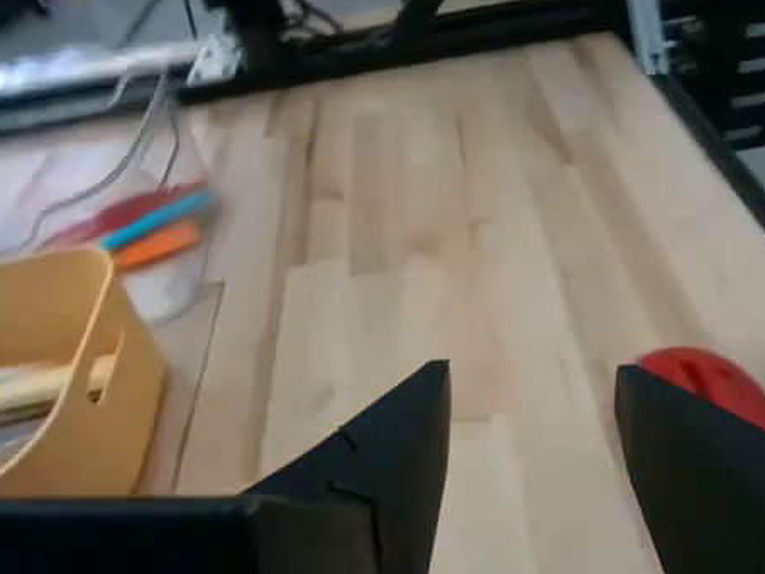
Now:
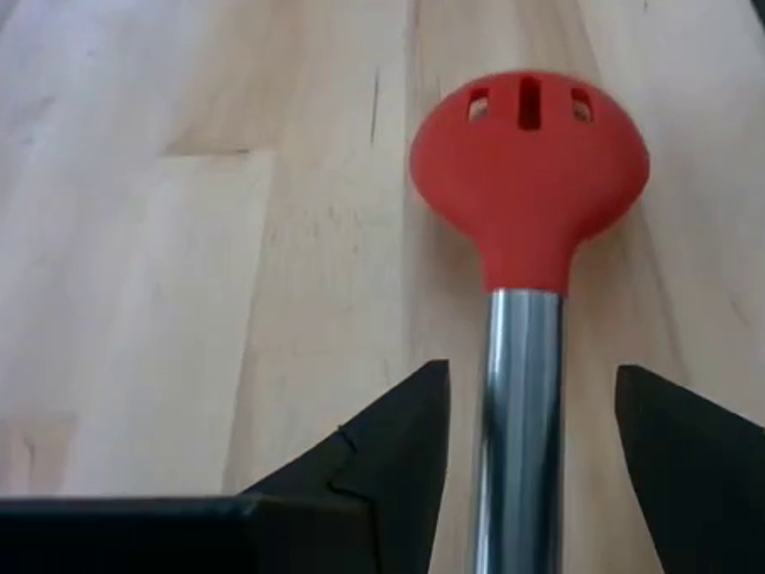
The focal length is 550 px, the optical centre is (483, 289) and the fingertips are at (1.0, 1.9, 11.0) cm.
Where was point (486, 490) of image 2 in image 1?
out of view
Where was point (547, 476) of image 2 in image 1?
out of view
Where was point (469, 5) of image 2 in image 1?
[603, 291]
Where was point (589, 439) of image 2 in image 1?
out of view
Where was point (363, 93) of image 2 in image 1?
[552, 366]
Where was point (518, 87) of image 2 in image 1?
[680, 366]
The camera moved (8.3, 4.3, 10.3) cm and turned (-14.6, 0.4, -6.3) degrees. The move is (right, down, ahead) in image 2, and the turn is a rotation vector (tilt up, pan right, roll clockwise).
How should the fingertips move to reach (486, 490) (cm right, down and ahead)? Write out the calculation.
Match in image 1: out of view, so can't triangulate
Depth by eye: about 10.8 cm
Right of the camera = (x - centre x) * depth / focal length = (486 - 483) * 10.8 / 550 = 0.1 cm
Down from the camera = (y - centre y) * depth / focal length = (490 - 289) * 10.8 / 550 = 3.9 cm
Offset = (right, down, depth) - fingertips = (0.1, 3.9, 10.8) - (1.0, 1.9, 11.0) = (-0.9, 2.0, -0.2) cm
Between the fingers? no
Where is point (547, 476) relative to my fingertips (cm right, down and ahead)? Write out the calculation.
Match in image 1: out of view, so can't triangulate
Depth by eye: about 10.8 cm
Right of the camera = (x - centre x) * depth / focal length = (547 - 483) * 10.8 / 550 = 1.3 cm
Down from the camera = (y - centre y) * depth / focal length = (476 - 289) * 10.8 / 550 = 3.7 cm
Offset = (right, down, depth) - fingertips = (1.3, 3.7, 10.8) - (1.0, 1.9, 11.0) = (0.3, 1.8, -0.2) cm
Between the fingers? maybe
